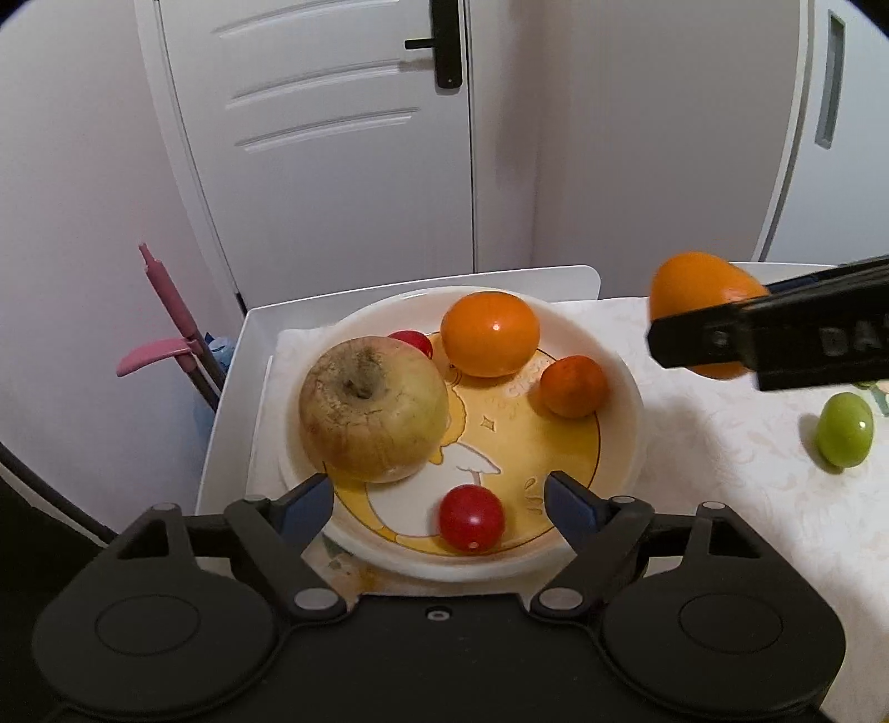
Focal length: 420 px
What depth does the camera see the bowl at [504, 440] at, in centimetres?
22.9

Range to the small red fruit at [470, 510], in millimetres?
173

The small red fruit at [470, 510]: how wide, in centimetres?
2.9

